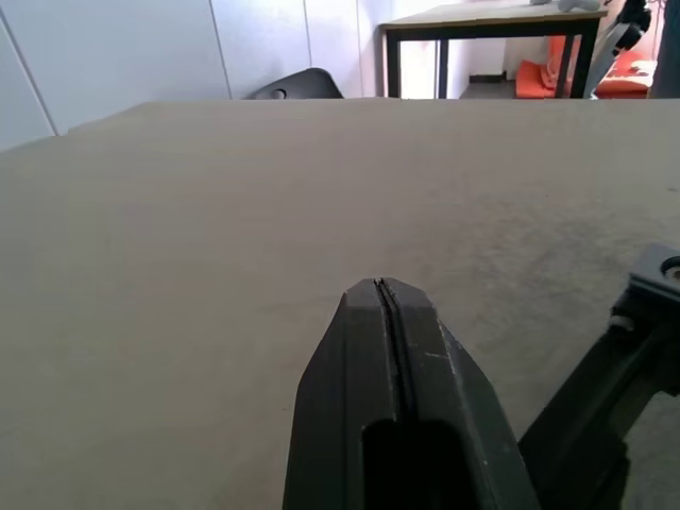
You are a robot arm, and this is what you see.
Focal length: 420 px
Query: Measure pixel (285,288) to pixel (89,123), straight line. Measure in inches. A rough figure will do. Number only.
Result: 22
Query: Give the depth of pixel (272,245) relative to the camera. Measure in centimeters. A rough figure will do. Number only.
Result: 26
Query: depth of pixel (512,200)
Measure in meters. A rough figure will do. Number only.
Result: 0.28
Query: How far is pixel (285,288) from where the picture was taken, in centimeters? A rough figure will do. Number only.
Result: 22
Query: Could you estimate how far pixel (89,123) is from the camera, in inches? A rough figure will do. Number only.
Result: 24
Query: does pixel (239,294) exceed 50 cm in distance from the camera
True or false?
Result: False
